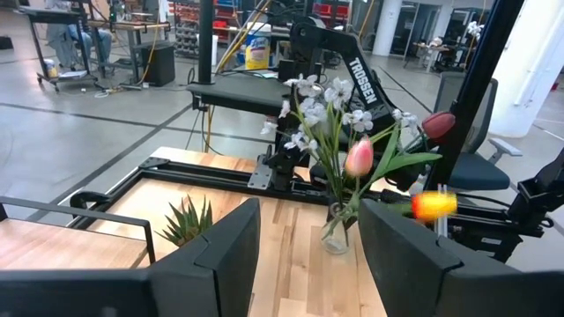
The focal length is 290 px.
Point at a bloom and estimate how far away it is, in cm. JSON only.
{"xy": [439, 121], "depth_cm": 58.2}
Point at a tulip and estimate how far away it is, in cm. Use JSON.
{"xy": [361, 152], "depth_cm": 46.5}
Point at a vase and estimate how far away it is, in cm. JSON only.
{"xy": [333, 239], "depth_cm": 62.6}
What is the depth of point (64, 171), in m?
2.135
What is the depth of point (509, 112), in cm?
354.9
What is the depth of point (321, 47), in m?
0.557
